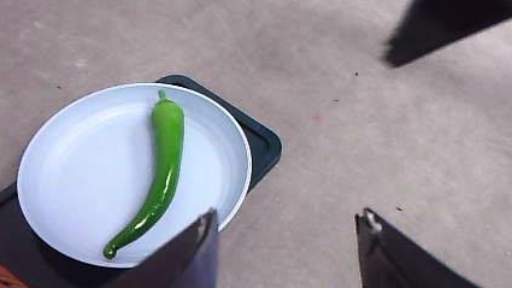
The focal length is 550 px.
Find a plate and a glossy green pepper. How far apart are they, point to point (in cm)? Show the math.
Plate: at (86, 170), depth ~ 51.3 cm
Glossy green pepper: at (166, 113), depth ~ 54.0 cm
Difference across the image ~ 8.7 cm
Depth difference = 54.0 - 51.3 = 2.7 cm
Straight-line distance = sqrt(difference across the image**2 + depth difference**2) = sqrt(8.7**2 + 2.7**2) = 9.1 cm
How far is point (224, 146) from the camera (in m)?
0.542
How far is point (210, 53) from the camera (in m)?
0.638
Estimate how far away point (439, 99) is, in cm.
62.9
